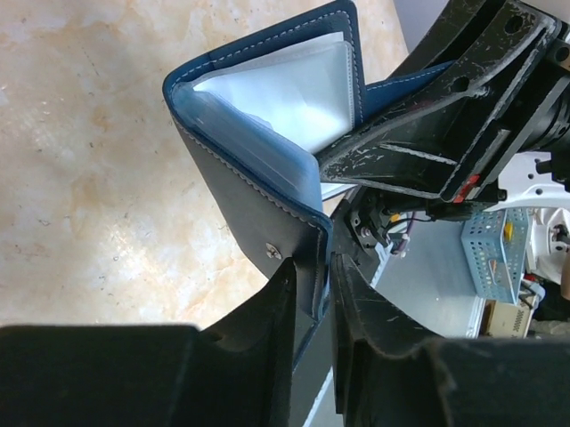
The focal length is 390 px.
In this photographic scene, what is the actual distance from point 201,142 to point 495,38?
140 mm

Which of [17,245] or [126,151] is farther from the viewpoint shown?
[126,151]

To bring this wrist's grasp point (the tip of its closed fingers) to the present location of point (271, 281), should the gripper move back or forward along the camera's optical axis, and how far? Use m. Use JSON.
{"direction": "back", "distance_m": 0.036}

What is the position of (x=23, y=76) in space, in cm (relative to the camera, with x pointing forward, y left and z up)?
(22.2, 14.3, 7.5)

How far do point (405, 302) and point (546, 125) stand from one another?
41.0 cm

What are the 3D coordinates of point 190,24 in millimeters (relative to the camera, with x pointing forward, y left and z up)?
(304, 73, 147)

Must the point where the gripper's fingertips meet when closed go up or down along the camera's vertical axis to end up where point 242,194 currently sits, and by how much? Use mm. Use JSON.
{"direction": "up", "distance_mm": 26}

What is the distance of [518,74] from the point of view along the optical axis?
0.17m

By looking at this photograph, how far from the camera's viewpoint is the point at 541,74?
17.5cm

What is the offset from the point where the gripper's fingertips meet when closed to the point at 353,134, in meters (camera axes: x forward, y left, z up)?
(0.031, -0.019, 0.057)

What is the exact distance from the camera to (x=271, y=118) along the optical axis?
0.15 metres

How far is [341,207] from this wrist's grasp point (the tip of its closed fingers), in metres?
0.31

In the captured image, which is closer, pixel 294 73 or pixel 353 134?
pixel 294 73

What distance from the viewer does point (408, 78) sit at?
0.585 ft

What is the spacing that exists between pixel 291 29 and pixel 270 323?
0.357 ft

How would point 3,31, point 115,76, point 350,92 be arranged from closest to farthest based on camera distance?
point 350,92, point 3,31, point 115,76

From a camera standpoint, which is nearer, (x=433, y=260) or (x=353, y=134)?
(x=353, y=134)

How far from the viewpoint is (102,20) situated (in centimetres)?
25.4

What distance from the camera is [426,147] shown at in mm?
200

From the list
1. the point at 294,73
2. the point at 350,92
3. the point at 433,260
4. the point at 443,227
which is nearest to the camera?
the point at 294,73

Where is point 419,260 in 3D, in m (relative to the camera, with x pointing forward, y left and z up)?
(0.620, -0.222, -0.077)

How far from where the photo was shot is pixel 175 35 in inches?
11.60

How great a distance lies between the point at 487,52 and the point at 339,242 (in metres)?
0.30

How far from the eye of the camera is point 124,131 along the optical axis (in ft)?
0.86

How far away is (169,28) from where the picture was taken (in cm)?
29.0

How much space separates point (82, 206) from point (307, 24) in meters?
0.18

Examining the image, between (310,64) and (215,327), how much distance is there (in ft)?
0.37
